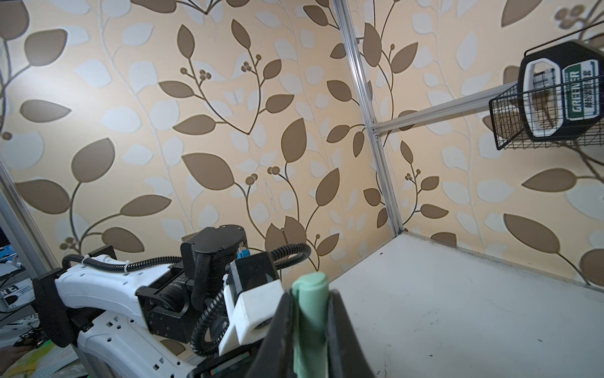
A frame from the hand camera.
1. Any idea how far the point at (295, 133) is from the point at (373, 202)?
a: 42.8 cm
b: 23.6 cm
a
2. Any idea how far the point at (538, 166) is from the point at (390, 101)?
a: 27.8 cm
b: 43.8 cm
b
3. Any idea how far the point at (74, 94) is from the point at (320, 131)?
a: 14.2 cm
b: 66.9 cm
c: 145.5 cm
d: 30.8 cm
b
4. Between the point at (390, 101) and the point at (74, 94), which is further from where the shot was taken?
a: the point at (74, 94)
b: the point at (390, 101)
b
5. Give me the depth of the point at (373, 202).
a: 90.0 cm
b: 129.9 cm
a
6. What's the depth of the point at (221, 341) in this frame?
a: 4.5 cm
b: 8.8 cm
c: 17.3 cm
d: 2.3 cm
c
